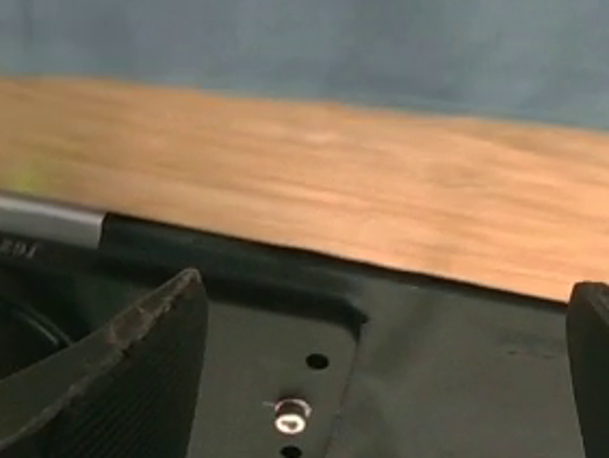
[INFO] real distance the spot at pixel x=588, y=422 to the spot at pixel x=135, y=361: 0.07m.
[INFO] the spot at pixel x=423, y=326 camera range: 0.23m.
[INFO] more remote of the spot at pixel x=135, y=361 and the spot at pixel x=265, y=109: The spot at pixel x=265, y=109.
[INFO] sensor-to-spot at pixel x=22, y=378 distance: 0.11m.
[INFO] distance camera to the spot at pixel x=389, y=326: 0.23m.
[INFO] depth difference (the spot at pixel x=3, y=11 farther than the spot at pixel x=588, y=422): 0.05m.
